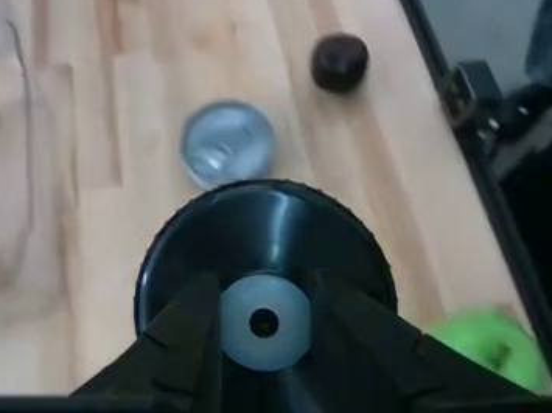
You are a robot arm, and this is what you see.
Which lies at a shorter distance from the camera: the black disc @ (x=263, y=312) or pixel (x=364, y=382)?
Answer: pixel (x=364, y=382)
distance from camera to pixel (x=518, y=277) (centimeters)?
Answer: approximately 44.3 cm
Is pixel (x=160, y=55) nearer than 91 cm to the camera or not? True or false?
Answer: true
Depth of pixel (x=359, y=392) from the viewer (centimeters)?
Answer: approximately 7.9 cm
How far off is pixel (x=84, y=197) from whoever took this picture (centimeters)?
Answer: approximately 45.9 cm
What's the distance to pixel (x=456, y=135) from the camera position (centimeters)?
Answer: approximately 48.8 cm
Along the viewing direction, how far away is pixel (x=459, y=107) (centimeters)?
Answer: approximately 47.1 cm
